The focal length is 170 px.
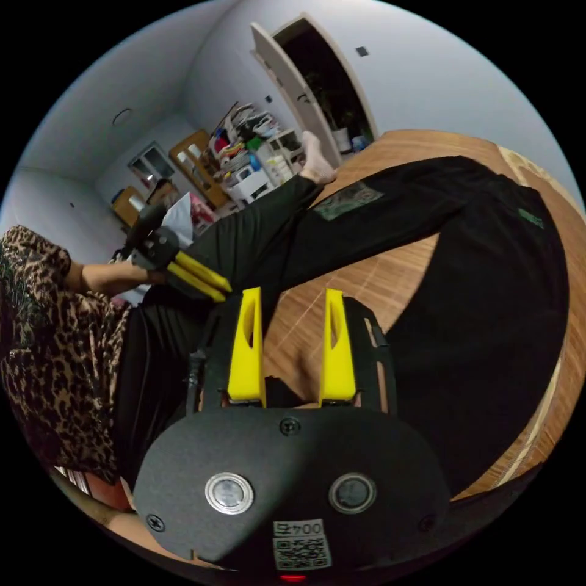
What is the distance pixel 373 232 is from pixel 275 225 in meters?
0.283

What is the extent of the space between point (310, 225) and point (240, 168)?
2.432 meters

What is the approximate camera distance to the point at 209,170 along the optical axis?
3099 millimetres

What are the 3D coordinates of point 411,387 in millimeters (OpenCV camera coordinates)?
(158, 120, 182)

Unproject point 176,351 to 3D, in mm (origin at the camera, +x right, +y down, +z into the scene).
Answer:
(-270, 118, 323)

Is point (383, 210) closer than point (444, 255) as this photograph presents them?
No

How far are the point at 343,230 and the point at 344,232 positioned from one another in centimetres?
1.1

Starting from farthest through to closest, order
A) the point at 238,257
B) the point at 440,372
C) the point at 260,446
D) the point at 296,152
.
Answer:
the point at 296,152
the point at 238,257
the point at 440,372
the point at 260,446

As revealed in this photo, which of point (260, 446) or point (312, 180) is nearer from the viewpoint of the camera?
point (260, 446)

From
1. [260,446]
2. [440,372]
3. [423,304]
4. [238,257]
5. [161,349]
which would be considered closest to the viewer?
[260,446]

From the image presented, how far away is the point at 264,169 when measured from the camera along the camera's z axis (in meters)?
2.110

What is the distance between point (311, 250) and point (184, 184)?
15.893 ft

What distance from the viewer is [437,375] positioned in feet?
0.559

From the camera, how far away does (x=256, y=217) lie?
1.521 ft

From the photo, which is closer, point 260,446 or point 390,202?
point 260,446

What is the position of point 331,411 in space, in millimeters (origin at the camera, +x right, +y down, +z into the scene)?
(12, 37, 49)

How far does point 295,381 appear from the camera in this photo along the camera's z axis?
25.6 centimetres

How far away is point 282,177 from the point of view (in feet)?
6.893

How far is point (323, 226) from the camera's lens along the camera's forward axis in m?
0.427

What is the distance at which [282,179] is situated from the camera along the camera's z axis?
213.5 centimetres

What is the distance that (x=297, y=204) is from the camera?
19.95 inches

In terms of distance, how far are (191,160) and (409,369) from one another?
196.98 inches

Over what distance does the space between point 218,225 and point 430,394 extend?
58.7 cm
